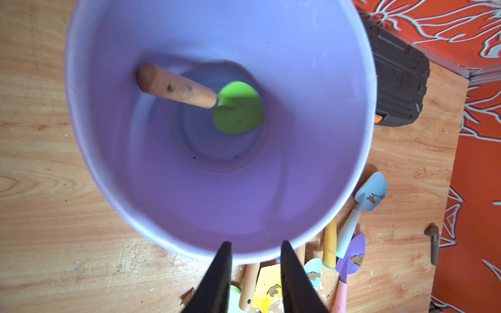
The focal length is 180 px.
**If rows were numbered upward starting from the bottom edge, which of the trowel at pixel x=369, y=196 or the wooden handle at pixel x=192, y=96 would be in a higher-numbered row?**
the wooden handle

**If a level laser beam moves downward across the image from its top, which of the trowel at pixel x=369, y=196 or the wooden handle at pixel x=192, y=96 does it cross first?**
the wooden handle

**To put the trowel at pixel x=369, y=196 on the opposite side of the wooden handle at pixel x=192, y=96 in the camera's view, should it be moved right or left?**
left

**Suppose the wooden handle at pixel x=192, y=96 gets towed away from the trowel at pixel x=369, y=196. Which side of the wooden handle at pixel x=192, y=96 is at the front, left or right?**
left

